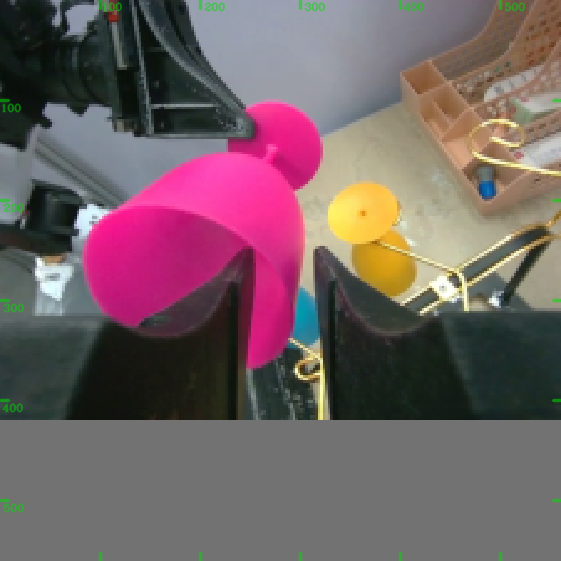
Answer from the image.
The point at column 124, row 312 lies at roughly 14.3cm from the camera.
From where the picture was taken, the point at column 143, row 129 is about 26.3cm away.
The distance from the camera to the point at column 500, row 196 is 56.1cm.
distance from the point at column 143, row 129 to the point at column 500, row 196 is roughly 55.1cm
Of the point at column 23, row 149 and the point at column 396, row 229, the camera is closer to the point at column 23, row 149.
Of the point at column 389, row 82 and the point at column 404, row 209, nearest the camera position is the point at column 404, row 209.
